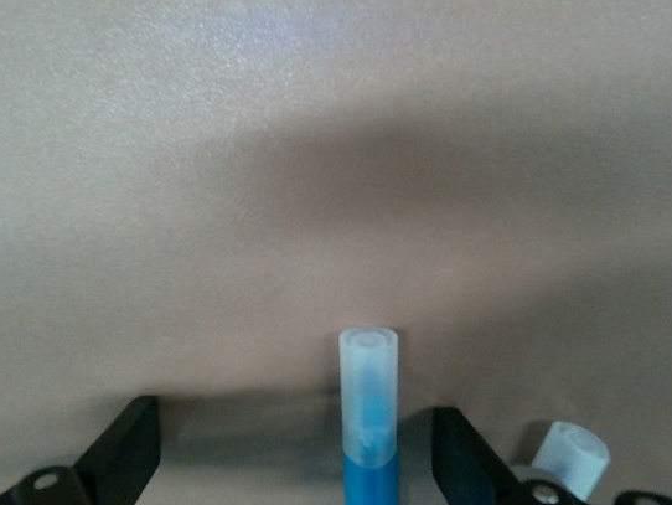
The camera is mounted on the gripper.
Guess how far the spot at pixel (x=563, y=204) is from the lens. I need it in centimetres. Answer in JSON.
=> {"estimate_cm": 12.1}
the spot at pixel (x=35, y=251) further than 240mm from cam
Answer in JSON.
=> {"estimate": false}
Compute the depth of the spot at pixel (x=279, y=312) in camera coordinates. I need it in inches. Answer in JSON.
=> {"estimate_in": 5.3}
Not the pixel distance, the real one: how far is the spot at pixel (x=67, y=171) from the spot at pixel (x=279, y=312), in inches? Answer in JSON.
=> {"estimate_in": 2.7}
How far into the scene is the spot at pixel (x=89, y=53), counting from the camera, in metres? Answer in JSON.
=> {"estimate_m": 0.118}
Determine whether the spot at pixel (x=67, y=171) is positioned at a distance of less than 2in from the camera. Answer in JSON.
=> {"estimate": false}
